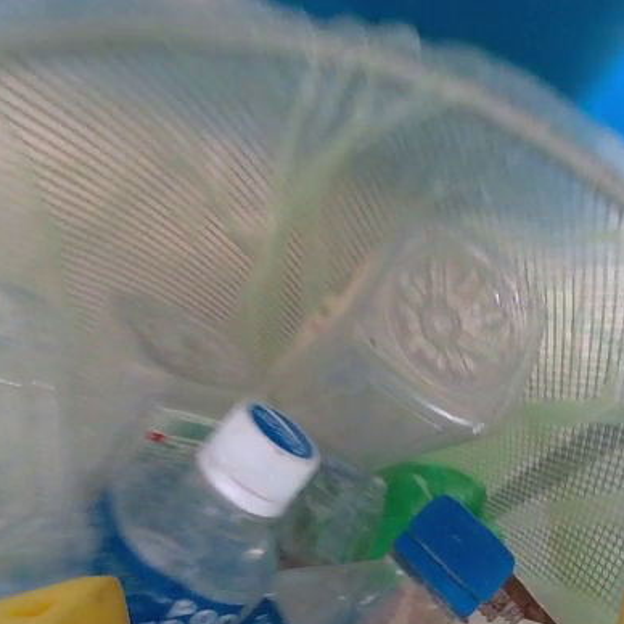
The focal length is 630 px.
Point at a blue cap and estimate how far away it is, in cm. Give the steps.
Location: (446, 546)
Edges: (415, 517), (495, 592)
Apparent span = √((495 − 415)² + (592 − 517)²) = 110 px
Actual span ≈ 3.0 cm
Distance from the camera = focal length × actual span / apparent span = 630 × 3.0 / 110 = 17.2 cm
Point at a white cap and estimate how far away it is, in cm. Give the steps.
Location: (258, 460)
Edges: (219, 427), (298, 491)
Apparent span = √((298 − 219)² + (491 − 427)²) = 102 px
Actual span ≈ 3.0 cm
Distance from the camera = focal length × actual span / apparent span = 630 × 3.0 / 102 = 18.5 cm
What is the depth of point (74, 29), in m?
0.142
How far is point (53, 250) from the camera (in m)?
0.185
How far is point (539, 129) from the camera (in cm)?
16.7
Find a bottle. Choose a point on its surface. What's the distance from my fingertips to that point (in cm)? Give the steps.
Where the fingertips would meet: pixel (375, 610), depth ≈ 9.4 cm
Bottle: pixel (188, 549), depth ≈ 17.1 cm
Forward = object depth − fingertip depth = 17.1 − 9.4 = 7.7 cm
Right of the fingertips ≈ -4.9 cm
Down from the fingertips ≈ 1.1 cm
Straight-line distance = √(forward² + right² + down²) = √(7.7² + (-4.9)² + 1.1²) = 9.2 cm
